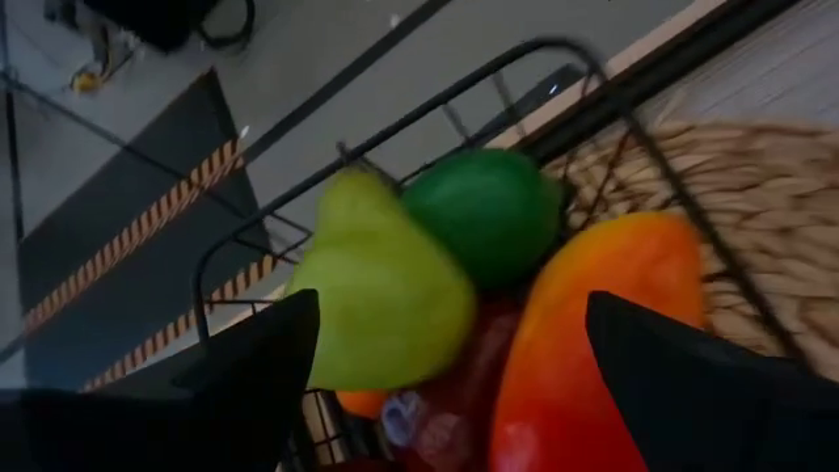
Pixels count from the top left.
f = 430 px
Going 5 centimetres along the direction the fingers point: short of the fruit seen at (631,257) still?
No.
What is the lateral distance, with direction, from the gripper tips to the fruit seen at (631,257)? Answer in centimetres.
Right 5.4 centimetres.
